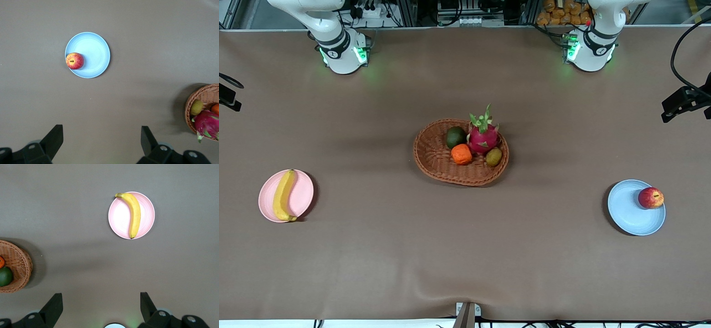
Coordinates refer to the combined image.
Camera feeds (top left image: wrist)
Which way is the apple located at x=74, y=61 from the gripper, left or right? left
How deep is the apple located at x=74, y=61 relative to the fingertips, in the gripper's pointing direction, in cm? 40.0
